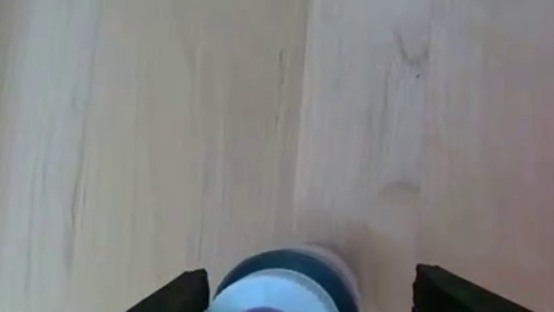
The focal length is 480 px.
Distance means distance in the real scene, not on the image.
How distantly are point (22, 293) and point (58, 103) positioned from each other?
8.4 cm

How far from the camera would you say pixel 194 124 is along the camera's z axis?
193 mm

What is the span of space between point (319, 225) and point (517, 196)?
0.225 feet

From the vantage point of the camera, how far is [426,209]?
0.169 meters

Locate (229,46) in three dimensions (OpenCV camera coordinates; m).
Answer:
(-0.019, -0.044, 0.195)

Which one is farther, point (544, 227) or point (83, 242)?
point (83, 242)

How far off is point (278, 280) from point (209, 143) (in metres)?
0.107

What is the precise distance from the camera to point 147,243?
7.41 inches

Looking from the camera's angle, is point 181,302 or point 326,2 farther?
point 326,2

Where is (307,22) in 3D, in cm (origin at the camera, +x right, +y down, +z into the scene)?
(1.2, -5.1, 19.0)

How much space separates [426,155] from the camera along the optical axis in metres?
0.172

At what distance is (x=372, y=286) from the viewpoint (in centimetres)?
16.8

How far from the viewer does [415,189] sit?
0.171m

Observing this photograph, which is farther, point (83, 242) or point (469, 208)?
point (83, 242)

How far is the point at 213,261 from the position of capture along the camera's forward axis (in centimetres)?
18.1

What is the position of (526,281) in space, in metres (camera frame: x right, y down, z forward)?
(0.084, 0.042, 0.158)

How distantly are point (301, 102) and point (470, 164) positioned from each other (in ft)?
0.213

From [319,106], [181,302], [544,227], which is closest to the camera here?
[181,302]

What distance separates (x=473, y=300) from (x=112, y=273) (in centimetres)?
14.9

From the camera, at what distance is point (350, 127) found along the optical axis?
180 mm

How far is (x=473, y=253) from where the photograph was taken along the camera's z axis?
163 mm

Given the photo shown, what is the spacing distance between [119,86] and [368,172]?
4.31 inches

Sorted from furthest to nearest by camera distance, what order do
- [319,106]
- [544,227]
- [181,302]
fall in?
[319,106]
[544,227]
[181,302]
